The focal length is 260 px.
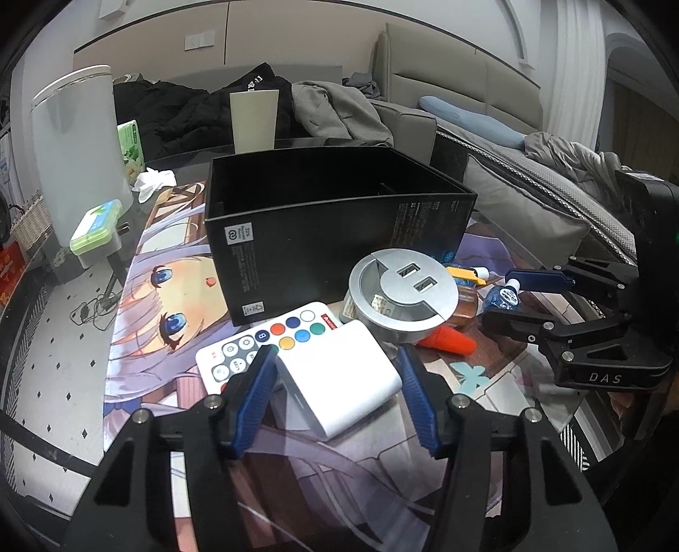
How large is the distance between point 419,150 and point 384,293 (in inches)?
38.38

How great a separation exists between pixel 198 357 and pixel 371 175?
8.94 inches

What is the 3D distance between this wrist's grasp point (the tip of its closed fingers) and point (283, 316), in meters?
0.043

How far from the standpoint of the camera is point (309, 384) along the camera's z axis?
0.095m

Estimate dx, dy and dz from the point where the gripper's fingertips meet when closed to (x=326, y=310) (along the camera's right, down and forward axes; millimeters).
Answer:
(-7, -18, 29)

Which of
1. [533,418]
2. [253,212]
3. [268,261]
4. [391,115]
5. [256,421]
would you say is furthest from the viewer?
[391,115]

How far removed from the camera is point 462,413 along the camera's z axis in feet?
0.218

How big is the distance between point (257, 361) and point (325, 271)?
0.072 meters

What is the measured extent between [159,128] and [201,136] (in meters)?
0.172

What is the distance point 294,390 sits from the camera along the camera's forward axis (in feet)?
0.346

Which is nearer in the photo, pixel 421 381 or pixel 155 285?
pixel 421 381

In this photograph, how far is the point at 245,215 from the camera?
0.363 ft

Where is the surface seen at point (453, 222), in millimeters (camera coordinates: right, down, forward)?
(84, -44, 173)

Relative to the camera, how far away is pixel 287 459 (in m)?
0.098

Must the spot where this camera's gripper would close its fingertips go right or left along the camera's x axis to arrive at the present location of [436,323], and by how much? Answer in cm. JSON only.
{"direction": "right", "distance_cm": 4.6}

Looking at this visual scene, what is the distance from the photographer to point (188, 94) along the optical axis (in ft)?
2.570

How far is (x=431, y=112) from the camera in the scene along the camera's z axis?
1146mm

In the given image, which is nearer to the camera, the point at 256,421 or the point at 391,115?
the point at 256,421

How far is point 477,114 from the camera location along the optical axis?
3.832 ft

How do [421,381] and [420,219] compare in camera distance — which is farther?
[420,219]

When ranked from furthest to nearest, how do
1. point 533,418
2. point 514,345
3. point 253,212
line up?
point 514,345 > point 253,212 > point 533,418

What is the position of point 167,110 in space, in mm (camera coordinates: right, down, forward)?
(-656, -661, 676)

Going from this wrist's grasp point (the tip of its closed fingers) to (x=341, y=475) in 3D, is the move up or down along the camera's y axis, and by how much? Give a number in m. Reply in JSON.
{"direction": "down", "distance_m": 0.052}

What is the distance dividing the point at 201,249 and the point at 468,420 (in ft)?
0.744

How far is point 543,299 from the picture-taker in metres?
0.196

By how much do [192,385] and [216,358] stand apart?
22 millimetres

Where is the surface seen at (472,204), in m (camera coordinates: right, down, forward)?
(0.099, -0.057, 0.168)
